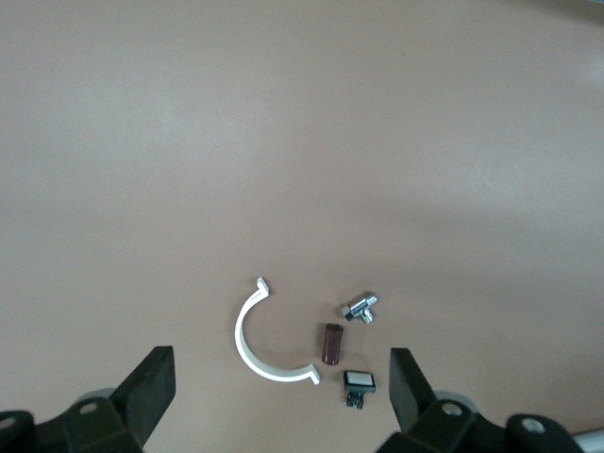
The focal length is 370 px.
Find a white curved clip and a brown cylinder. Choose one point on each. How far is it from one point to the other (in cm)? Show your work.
White curved clip: at (277, 375), depth ~ 60.3 cm
Brown cylinder: at (334, 330), depth ~ 58.3 cm
Gap in the image plane ~ 12.1 cm
Depth gap = 60.3 - 58.3 = 2.0 cm
Distance = sqrt(gap in the image plane**2 + depth gap**2) = sqrt(12.1**2 + 2.0**2) = 12.3 cm
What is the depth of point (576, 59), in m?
0.536
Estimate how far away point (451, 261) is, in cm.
58.8
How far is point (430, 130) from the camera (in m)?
0.553
